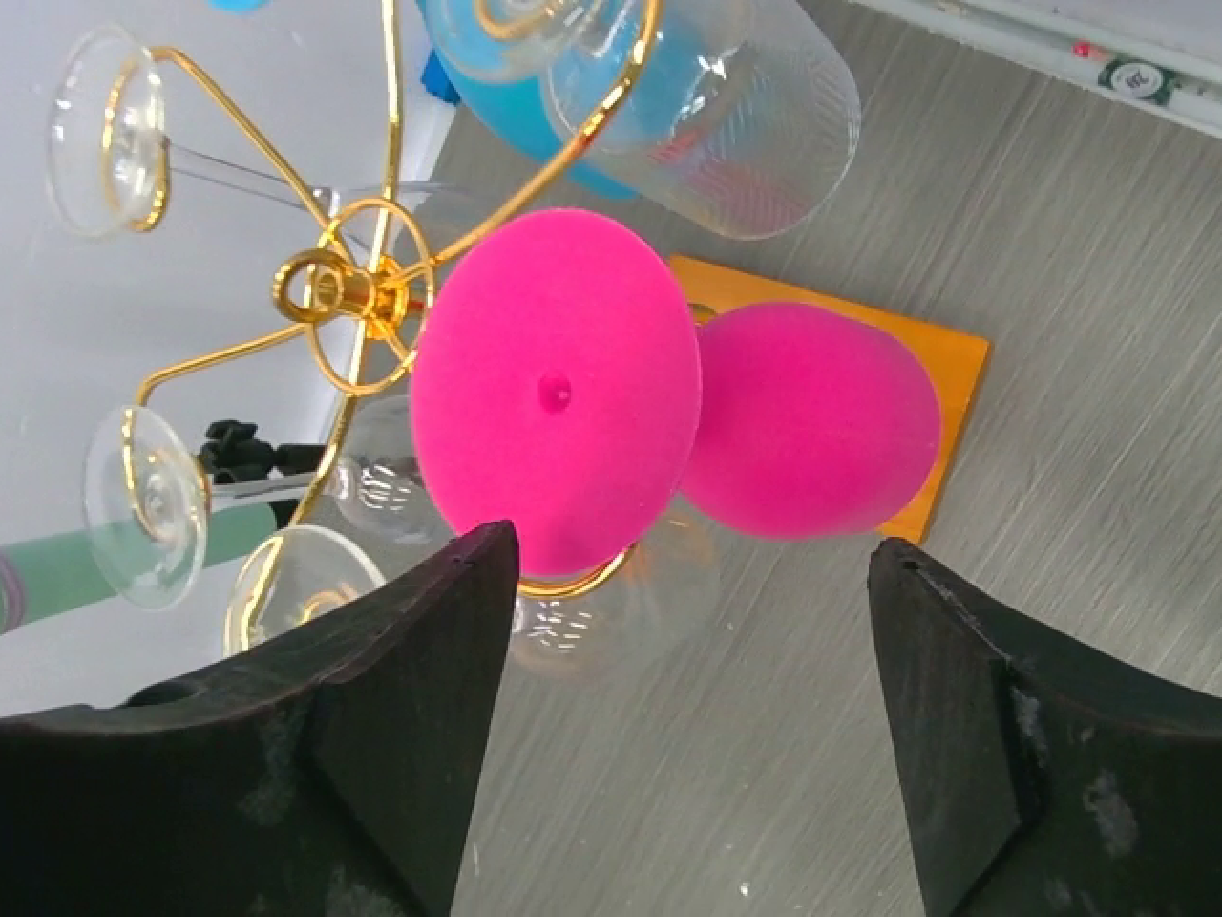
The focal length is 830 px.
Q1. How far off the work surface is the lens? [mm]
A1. It's 477 mm up.

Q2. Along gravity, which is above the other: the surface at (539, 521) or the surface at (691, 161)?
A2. The surface at (539, 521) is higher.

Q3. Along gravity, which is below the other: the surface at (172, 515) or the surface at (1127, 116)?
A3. The surface at (1127, 116) is lower.

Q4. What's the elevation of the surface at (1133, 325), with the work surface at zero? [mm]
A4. Its height is 0 mm.

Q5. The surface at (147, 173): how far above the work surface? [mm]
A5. It's 334 mm up.

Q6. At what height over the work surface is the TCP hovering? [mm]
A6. The tips are 348 mm up.

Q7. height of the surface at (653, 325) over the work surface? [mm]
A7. Its height is 343 mm.

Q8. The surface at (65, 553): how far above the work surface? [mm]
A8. Its height is 307 mm.

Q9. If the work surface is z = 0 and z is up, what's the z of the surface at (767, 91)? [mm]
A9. Its height is 286 mm.

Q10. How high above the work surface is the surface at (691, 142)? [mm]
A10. Its height is 297 mm.

